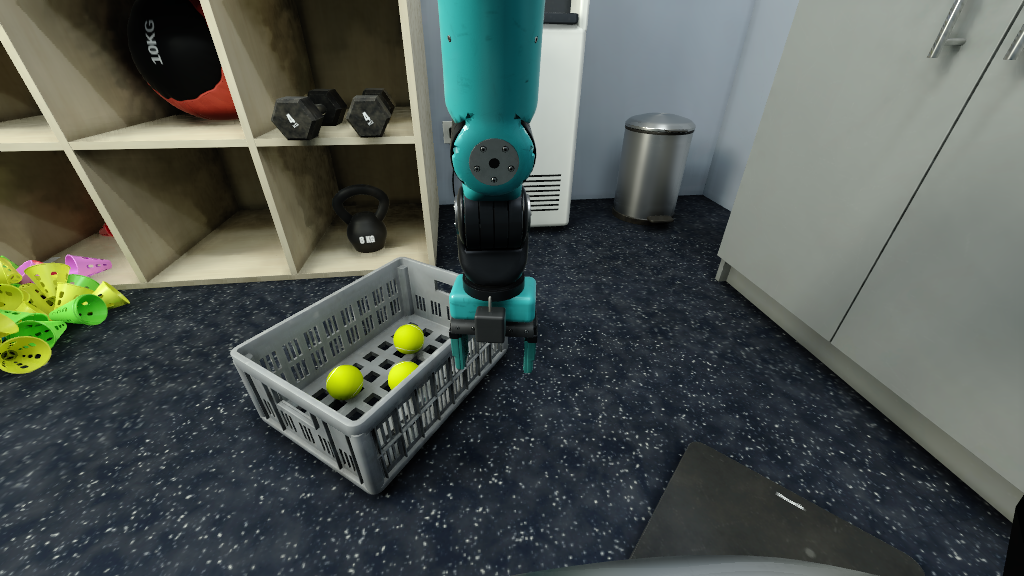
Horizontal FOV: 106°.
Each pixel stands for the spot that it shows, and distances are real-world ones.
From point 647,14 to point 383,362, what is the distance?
1.53 metres

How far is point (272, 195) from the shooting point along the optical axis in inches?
40.23

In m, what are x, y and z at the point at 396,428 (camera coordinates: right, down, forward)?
(-0.177, 0.215, 0.595)

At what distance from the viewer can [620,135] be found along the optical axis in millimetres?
1660

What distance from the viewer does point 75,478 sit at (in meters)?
0.62

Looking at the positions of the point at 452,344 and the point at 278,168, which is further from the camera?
the point at 278,168

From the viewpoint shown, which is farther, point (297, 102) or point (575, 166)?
point (575, 166)

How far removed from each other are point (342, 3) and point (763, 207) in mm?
1432

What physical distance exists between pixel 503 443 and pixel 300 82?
1.30 metres

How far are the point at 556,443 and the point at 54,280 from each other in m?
1.35

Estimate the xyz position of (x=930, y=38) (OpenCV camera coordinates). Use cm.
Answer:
(64.6, -38.5, 60.0)

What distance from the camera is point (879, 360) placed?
705mm

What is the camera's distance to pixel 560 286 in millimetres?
1135

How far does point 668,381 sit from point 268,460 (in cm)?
76.1

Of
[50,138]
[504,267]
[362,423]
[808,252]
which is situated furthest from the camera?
[50,138]

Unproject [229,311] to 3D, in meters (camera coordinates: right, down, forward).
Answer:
(-0.737, 0.061, 1.013)

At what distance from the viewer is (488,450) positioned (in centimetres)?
67.2

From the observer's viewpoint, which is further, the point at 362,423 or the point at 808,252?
the point at 808,252

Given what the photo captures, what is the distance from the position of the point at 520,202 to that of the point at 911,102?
2.385ft

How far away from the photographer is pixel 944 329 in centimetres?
60.6

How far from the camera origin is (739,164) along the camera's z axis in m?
1.60

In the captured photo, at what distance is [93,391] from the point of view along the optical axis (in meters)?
0.78

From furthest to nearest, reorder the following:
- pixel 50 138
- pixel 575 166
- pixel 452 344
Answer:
pixel 575 166
pixel 50 138
pixel 452 344
